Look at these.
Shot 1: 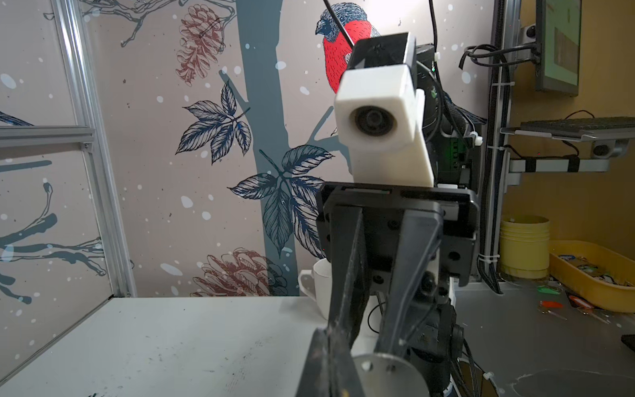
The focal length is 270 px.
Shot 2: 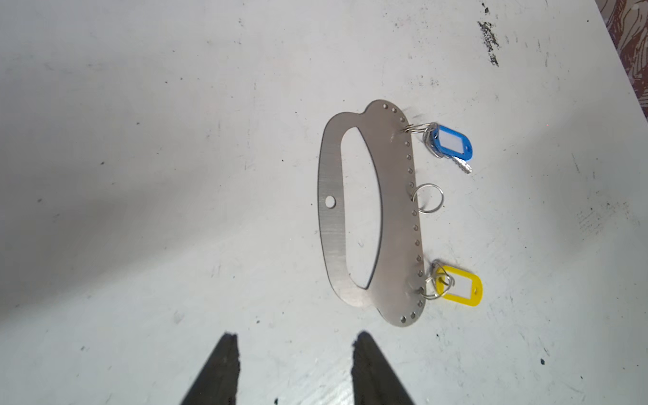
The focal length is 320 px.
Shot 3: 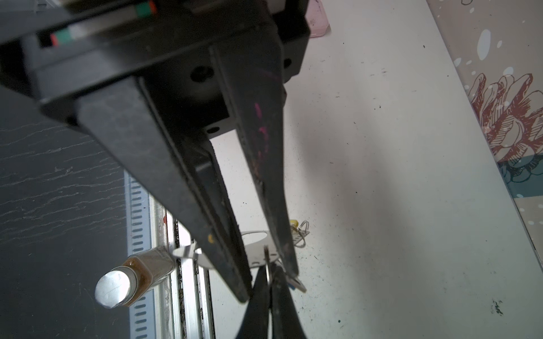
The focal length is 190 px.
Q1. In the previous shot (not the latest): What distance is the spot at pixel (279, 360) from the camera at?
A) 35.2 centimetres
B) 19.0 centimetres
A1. B

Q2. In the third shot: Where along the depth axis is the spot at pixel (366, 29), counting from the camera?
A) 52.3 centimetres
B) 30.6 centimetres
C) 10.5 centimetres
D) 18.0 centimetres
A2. A

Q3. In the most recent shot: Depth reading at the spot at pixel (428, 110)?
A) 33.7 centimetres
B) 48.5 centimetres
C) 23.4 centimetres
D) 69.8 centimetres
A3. B

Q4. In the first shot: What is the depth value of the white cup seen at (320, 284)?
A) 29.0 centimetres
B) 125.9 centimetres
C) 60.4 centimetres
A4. C

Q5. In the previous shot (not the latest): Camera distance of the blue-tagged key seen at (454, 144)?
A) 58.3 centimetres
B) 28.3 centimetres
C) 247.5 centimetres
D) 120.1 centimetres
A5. B

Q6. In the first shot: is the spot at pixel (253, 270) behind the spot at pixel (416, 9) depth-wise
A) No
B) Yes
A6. B

